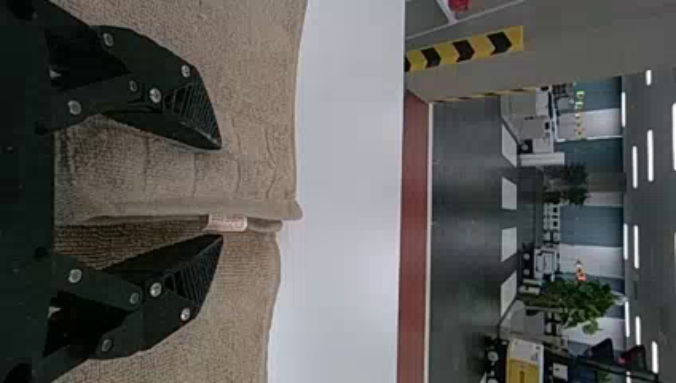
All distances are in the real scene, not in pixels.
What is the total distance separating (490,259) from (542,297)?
11.144 ft

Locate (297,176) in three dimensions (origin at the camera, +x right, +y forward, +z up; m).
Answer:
(-0.038, 0.291, 0.012)

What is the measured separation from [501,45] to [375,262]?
1854mm

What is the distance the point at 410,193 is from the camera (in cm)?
269.6

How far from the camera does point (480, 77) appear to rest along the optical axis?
7.400 ft

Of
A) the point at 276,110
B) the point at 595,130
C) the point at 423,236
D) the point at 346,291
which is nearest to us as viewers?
the point at 276,110

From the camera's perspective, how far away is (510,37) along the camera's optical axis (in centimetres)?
180.2

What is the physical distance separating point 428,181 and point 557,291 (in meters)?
6.867

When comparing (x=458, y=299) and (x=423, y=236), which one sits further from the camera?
(x=458, y=299)

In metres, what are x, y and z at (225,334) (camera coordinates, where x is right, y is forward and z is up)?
(-0.076, 0.223, -0.094)

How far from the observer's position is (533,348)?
4625mm

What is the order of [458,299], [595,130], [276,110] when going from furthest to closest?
[595,130]
[458,299]
[276,110]

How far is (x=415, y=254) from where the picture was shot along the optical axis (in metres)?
2.765

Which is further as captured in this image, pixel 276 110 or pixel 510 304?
pixel 510 304

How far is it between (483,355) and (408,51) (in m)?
4.400

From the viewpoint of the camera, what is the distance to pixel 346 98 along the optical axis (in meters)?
0.355

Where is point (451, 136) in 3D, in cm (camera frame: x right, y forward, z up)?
(113.6, 361.0, 56.0)

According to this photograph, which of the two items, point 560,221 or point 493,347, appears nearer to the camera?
point 493,347

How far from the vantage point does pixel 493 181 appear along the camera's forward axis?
543.6 centimetres

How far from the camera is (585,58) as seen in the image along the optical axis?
1.919 metres

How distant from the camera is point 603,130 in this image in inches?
448.95

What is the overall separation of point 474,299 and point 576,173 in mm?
10211

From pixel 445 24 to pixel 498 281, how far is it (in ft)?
16.056
